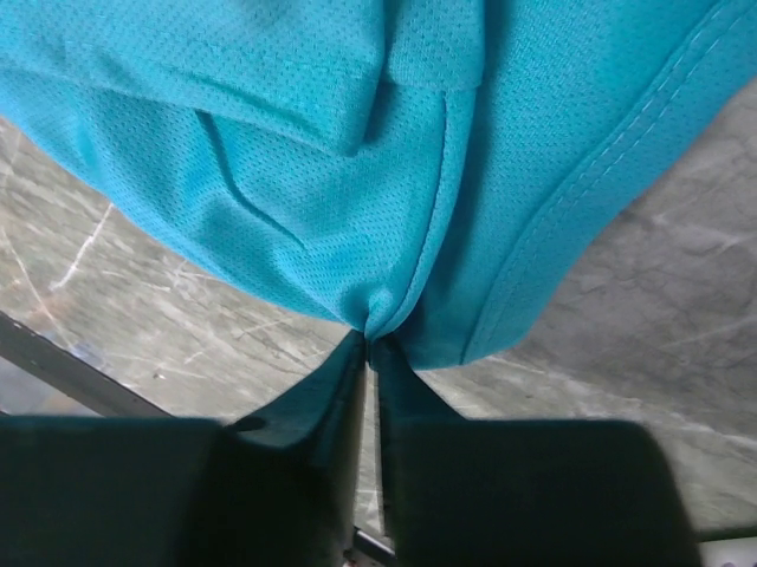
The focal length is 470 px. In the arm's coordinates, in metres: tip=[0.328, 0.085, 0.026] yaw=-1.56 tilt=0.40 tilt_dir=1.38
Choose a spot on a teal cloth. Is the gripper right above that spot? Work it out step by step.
Teal cloth: pixel (400, 165)
Where the gripper would land: (387, 308)
Gap right in the picture ~ 0.009 m
Gap up in the picture ~ 0.063 m
Picture right, in the arm's axes = (cos(yaw), sin(yaw)) = (cos(-1.56), sin(-1.56)) = (0.011, -1.000)
Picture up, in the arm's axes = (-sin(yaw), cos(yaw)) = (1.000, 0.011)
Move = gap right * picture right + gap up * picture up = 0.009 * (0.011, -1.000) + 0.063 * (1.000, 0.011) = (0.063, -0.008) m
Target = tip + move = (0.328, 0.085) + (0.063, -0.008) = (0.391, 0.077) m
Length of the move = sqrt(0.063**2 + (-0.008)**2) = 0.064 m
Lined up (within 0.02 m)? 0.064 >= 0.02, so no
